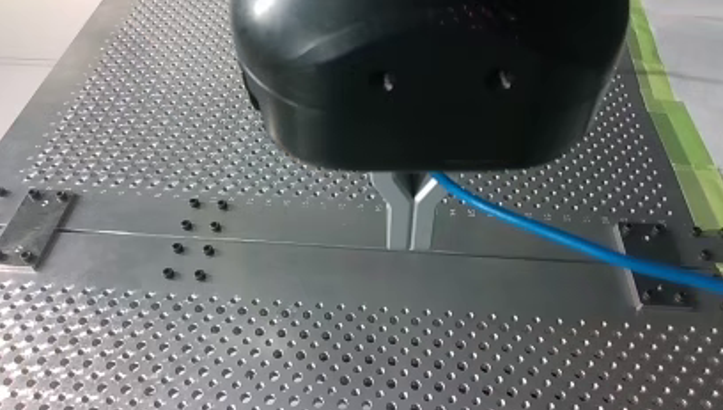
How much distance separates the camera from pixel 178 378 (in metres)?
0.452

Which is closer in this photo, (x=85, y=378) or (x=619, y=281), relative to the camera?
(x=85, y=378)

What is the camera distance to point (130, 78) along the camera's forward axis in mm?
724

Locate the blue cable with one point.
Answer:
[534,229]

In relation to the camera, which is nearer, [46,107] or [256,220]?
[256,220]

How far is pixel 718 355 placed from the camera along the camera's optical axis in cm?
46.5

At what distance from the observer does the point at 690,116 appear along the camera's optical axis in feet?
2.235

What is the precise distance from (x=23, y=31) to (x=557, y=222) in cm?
186.9

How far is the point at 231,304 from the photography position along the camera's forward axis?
49.9 cm

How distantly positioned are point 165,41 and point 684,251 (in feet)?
2.326

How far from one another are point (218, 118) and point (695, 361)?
56.8cm

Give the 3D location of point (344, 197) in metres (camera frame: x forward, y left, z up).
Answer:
(0.587, 0.018, 0.008)

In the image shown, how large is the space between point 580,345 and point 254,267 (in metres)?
0.310

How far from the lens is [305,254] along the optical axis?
53.6cm

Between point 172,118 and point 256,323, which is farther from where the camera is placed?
point 172,118

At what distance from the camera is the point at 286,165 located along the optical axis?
621 millimetres

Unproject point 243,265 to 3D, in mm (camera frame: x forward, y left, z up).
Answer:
(528, 116, -59)

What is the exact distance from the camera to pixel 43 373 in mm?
455
